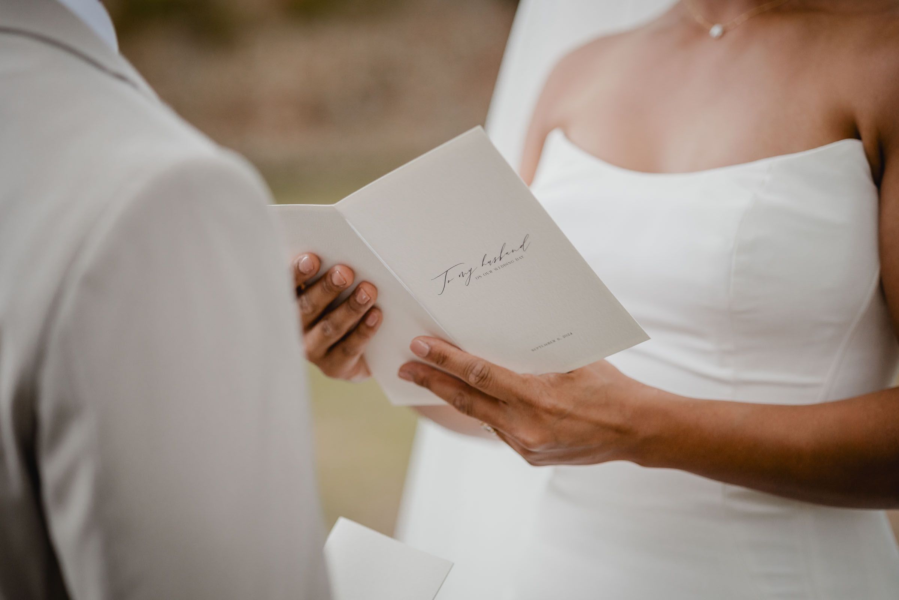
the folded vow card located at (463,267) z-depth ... 45.0 cm
